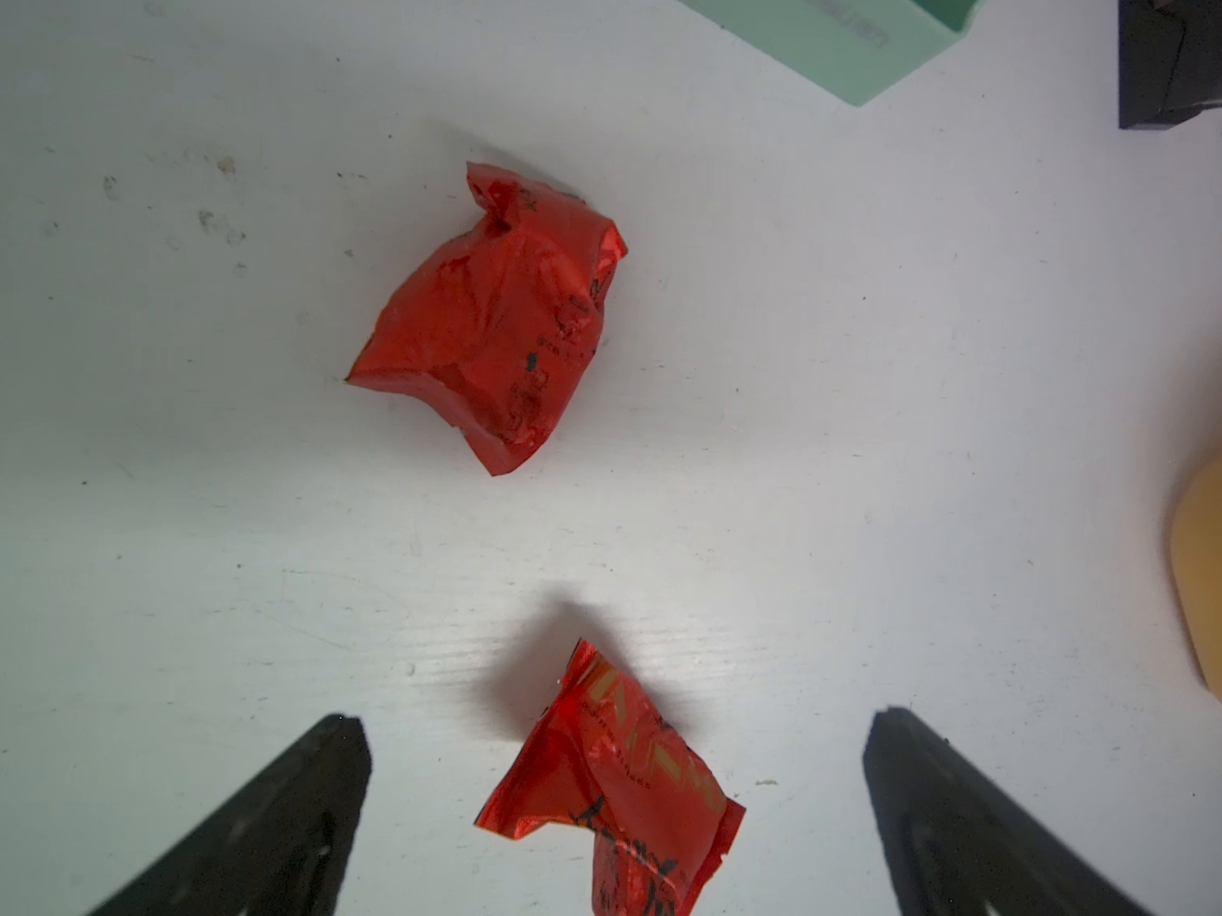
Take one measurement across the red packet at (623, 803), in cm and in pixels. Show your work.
Physical span: about 7.0 cm
Edges: (532, 733), (713, 872)
Span in the image = sqrt((713 - 532)^2 + (872 - 733)^2) = 228 px
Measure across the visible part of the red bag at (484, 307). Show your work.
Physical span: about 5.2 cm
Edges: (418, 268), (586, 366)
Span in the image = sqrt((586 - 418)^2 + (366 - 268)^2) = 194 px
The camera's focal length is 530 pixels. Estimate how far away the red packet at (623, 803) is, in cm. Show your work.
Depth = focal length * physical span / span in the image = 530 * 7.0 / 228 = 16.3 cm
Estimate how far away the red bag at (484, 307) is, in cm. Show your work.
Depth = focal length * physical span / span in the image = 530 * 5.2 / 194 = 14.2 cm
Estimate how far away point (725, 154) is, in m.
0.185
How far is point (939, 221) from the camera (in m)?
0.213
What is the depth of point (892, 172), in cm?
20.4
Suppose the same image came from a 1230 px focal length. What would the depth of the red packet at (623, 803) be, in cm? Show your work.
Depth = focal length * physical span / span in the image = 1230 * 7.0 / 228 = 37.8 cm
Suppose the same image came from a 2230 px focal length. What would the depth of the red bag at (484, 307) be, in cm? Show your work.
Depth = focal length * physical span / span in the image = 2230 * 5.2 / 194 = 59.8 cm
